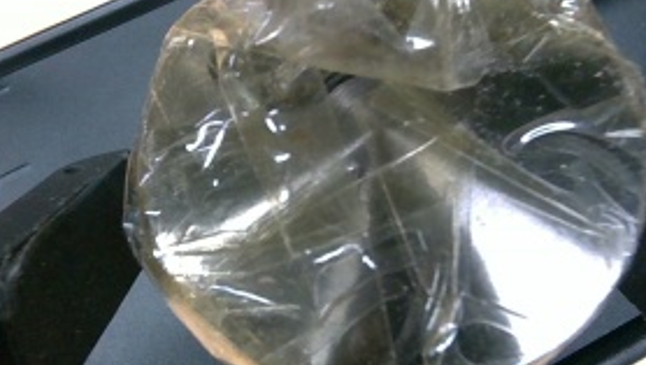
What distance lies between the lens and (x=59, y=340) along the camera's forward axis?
71 mm

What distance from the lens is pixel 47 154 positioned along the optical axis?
188 millimetres

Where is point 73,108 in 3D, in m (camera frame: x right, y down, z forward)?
(-0.096, -0.029, 0.194)

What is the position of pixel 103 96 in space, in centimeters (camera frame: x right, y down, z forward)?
(-8.5, -3.3, 19.5)

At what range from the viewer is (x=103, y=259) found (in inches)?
3.18

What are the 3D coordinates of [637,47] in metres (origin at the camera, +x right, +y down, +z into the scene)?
(0.111, -0.047, 0.174)

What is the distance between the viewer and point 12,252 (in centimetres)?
6.3

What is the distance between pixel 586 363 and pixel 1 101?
0.736 ft

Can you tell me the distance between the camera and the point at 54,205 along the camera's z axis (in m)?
0.07

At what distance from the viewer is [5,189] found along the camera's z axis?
185 mm

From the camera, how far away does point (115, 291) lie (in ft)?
0.28

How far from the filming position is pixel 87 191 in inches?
3.04

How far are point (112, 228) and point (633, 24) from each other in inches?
7.31

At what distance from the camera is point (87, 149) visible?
0.613ft
